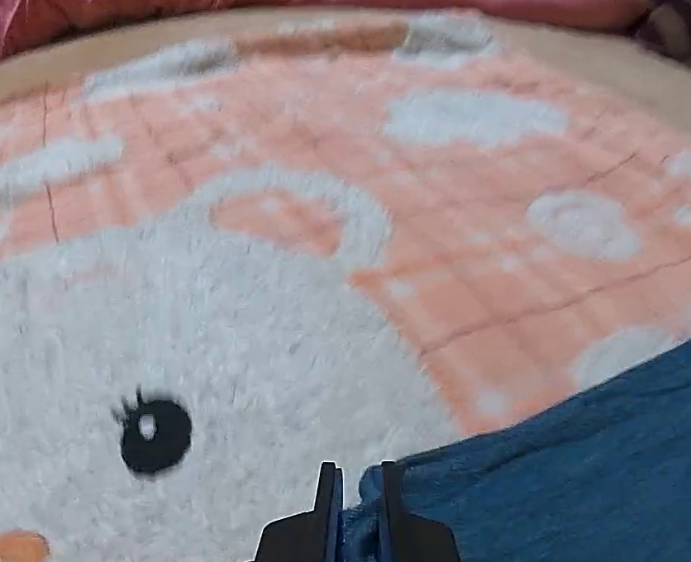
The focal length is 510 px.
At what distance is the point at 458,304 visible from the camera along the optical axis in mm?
192

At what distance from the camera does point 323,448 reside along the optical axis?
14.4cm

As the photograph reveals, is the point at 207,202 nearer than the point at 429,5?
Yes

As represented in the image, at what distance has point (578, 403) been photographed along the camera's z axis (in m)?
0.15

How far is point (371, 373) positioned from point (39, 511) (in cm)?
11.7

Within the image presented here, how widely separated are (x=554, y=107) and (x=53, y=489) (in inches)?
15.85

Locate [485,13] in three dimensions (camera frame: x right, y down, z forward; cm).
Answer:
(21.5, -43.2, 71.0)

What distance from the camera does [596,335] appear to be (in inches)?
7.15

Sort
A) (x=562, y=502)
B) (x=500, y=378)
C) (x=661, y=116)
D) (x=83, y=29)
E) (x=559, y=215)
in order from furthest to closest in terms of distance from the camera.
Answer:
(x=83, y=29) → (x=661, y=116) → (x=559, y=215) → (x=500, y=378) → (x=562, y=502)

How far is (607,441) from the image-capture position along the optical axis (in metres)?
0.14

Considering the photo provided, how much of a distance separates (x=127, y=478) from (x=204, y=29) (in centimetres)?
63.9

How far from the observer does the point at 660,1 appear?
0.80 metres

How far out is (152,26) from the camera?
66.4 centimetres

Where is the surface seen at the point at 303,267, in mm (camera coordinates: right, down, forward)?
(-17, -6, 206)

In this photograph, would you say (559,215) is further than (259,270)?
Yes

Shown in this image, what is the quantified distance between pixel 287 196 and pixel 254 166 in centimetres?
3.8

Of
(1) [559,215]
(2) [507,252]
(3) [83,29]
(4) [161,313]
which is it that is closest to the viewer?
(4) [161,313]

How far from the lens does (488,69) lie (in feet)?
1.42

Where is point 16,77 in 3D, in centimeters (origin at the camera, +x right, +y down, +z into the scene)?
(-42.3, -28.4, 52.9)

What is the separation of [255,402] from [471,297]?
9.2cm

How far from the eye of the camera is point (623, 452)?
13.5 cm

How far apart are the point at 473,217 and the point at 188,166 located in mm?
155

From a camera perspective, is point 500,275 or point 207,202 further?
point 207,202
